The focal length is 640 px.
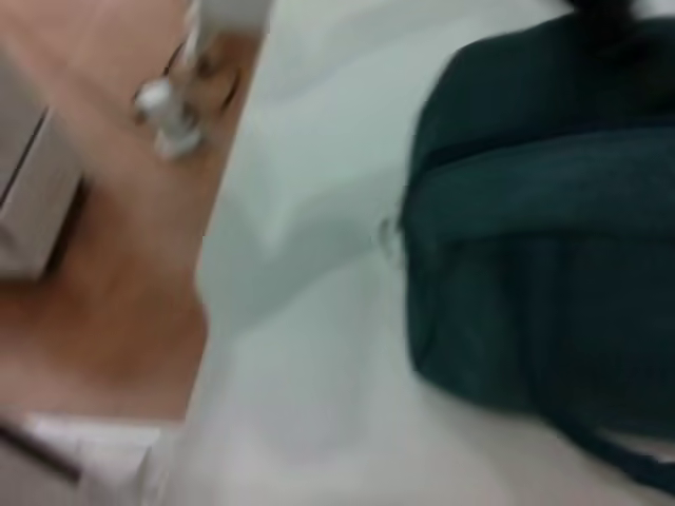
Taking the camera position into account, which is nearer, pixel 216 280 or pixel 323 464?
pixel 323 464

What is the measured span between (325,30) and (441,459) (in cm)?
41.5

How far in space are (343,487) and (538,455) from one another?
0.11 m

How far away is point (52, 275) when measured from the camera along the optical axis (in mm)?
1513

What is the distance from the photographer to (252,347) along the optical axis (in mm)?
427

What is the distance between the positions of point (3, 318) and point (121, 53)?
90.3 centimetres

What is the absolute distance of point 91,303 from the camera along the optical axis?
1466 mm

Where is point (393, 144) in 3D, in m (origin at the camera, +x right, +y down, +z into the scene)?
(0.040, -0.090, 0.517)

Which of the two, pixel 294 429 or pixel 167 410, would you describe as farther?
pixel 167 410

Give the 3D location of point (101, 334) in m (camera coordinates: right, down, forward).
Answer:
(-0.536, 0.175, 1.419)

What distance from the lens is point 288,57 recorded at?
591mm

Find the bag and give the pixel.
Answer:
[538, 211]

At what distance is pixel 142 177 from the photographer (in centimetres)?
166.5

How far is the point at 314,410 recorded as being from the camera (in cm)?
39.8

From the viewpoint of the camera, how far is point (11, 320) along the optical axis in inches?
57.51

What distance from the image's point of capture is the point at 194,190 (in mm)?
1624

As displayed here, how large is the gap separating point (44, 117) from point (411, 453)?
141.5 cm

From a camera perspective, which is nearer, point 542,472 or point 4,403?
point 542,472
